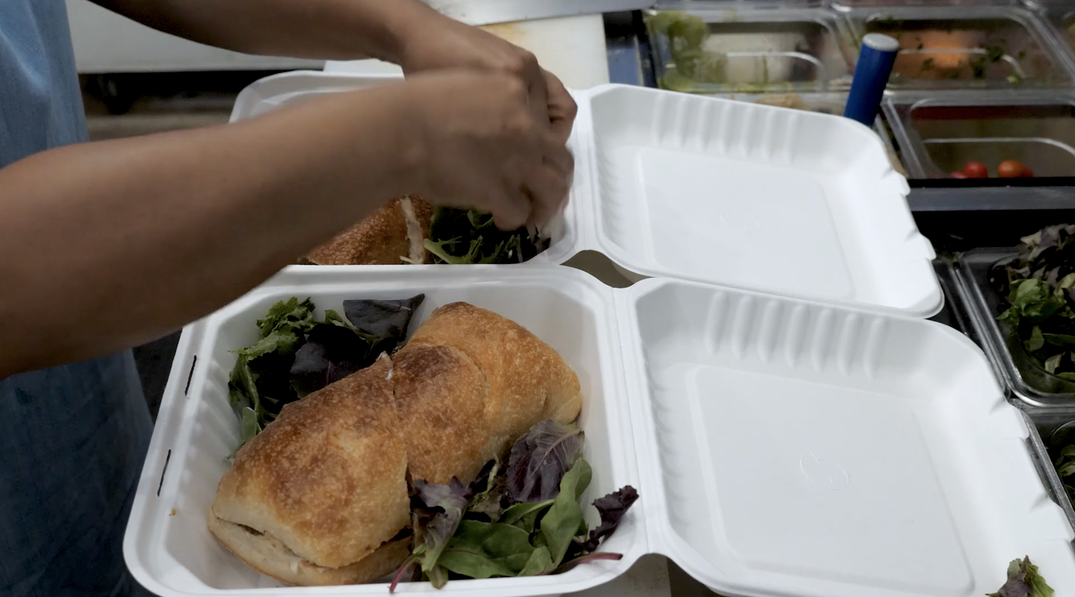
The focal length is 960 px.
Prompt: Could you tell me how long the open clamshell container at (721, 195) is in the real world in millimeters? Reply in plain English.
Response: Roughly 451 millimetres.

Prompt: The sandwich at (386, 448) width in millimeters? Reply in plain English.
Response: About 83 millimetres across.

